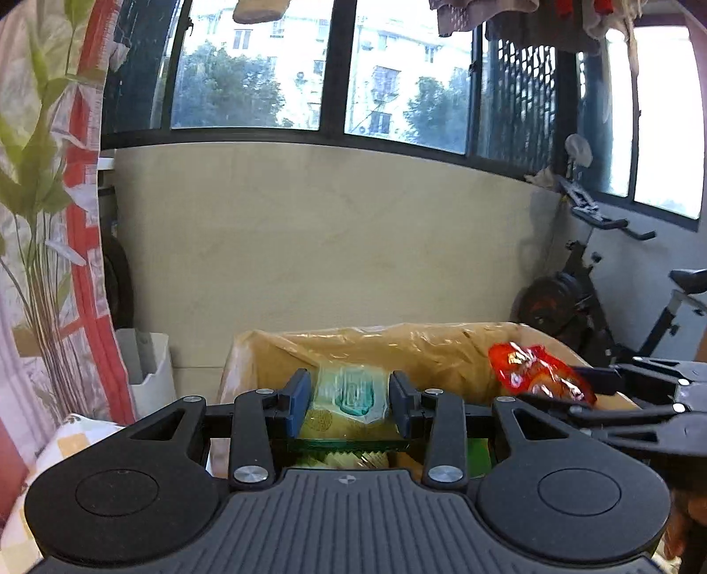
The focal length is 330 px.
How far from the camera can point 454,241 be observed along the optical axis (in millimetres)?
1499

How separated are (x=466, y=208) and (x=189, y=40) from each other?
1508 millimetres

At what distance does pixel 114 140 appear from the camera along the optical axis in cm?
102.8

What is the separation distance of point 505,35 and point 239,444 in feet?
5.01

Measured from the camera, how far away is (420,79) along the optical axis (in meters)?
1.31

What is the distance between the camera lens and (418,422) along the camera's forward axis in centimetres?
10.2

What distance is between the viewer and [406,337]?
32.0 centimetres

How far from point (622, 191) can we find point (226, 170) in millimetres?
2003

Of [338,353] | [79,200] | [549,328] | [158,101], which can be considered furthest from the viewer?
[549,328]

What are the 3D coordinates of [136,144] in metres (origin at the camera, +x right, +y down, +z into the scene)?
(-0.874, -0.651, 1.064)

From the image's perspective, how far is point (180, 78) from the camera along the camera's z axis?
105.9 cm

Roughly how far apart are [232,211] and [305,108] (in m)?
0.55

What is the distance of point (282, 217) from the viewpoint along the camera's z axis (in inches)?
49.56

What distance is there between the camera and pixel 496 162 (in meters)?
1.53

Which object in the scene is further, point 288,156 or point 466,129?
point 466,129

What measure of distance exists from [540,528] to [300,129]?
148.6cm

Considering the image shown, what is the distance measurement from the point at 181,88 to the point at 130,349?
107.9 centimetres

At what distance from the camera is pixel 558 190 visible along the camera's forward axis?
1.54 metres

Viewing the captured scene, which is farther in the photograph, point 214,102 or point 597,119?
point 597,119

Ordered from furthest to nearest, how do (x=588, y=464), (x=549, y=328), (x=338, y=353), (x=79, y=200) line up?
(x=549, y=328) > (x=79, y=200) > (x=338, y=353) > (x=588, y=464)

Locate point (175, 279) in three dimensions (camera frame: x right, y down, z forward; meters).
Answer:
(-0.692, -0.088, 1.214)

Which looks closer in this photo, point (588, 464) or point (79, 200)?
point (588, 464)

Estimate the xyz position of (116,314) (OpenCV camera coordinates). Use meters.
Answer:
(-0.851, 0.047, 1.015)
